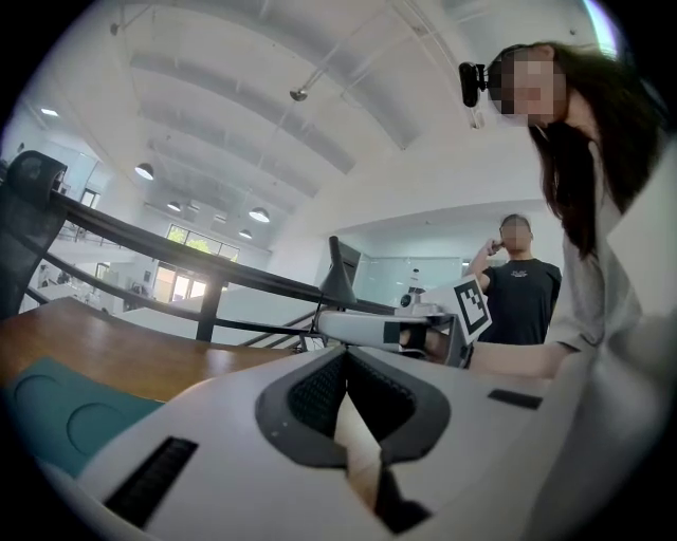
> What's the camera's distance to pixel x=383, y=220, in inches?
86.0 inches
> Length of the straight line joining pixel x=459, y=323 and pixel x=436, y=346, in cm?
3.0 centimetres
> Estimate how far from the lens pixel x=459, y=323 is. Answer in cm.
12.5 centimetres
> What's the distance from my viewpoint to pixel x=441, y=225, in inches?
111.0 inches
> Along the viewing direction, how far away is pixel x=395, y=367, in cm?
7.5 centimetres
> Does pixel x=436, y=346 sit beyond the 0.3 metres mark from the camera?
no
